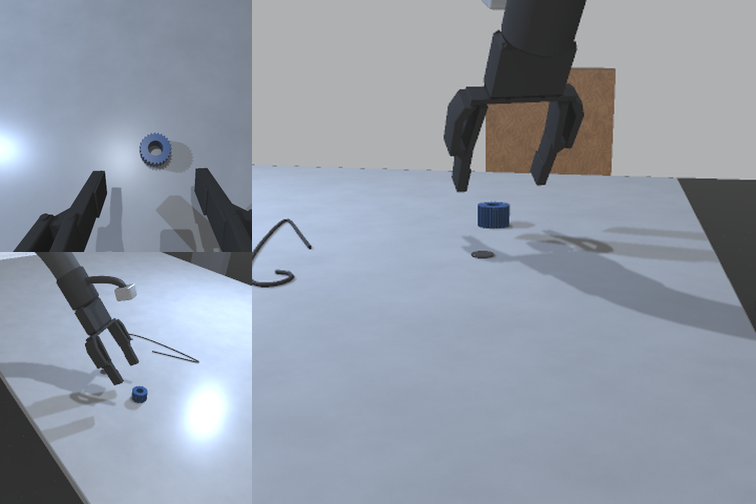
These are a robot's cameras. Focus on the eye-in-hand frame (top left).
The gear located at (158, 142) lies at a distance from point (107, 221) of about 9.9 centimeters.
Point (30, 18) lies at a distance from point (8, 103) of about 14.5 centimeters.
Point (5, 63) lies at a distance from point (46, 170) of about 16.7 centimeters.
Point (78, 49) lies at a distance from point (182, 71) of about 15.4 centimeters.
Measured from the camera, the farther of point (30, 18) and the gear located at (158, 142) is point (30, 18).
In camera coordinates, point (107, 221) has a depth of 20.7 centimeters.
